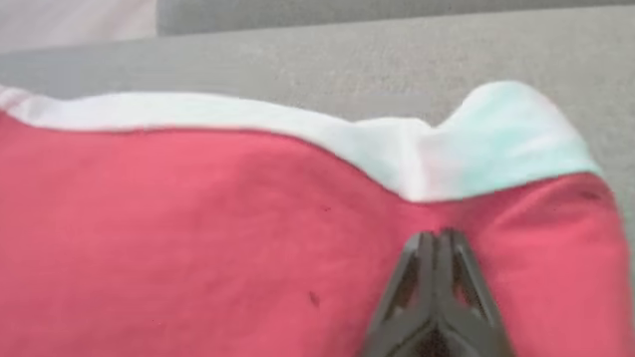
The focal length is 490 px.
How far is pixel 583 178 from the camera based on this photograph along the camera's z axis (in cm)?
10.0

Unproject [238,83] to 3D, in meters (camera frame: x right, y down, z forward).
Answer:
(-0.032, -0.040, 0.222)

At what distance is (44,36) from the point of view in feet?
4.364

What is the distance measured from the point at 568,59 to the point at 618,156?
2.47 inches

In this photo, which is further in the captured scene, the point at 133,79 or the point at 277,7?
the point at 277,7

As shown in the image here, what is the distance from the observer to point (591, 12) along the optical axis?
20.3 cm

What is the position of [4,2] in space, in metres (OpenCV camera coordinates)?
(-0.843, -0.480, 1.577)

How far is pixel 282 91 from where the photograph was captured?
209 millimetres

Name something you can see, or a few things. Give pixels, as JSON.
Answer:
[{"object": "white band", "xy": [242, 113]}]

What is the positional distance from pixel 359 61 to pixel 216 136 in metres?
0.087

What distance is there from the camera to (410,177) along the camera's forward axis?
125 mm

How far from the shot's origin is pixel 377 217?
120 millimetres

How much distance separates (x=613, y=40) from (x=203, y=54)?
0.182 metres

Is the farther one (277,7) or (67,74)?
(277,7)

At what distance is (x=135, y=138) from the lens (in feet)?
0.538

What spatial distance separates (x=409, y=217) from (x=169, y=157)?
0.070m

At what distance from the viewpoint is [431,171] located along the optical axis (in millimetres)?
123

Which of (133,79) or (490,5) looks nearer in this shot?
(133,79)
